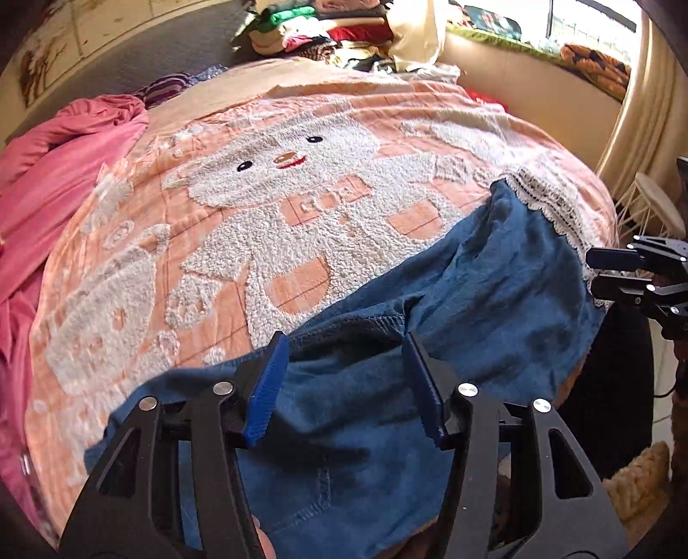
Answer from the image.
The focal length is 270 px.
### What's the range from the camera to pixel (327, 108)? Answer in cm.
Its depth is about 43.0 cm.

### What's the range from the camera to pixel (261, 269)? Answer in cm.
Its depth is about 23.0 cm.

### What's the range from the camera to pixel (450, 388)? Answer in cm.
Its depth is about 7.7 cm.

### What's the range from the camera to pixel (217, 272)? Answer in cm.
Its depth is about 23.1 cm.

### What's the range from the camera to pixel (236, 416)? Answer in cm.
Its depth is about 6.6 cm.

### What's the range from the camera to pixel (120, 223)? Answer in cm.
Its depth is about 32.0 cm.

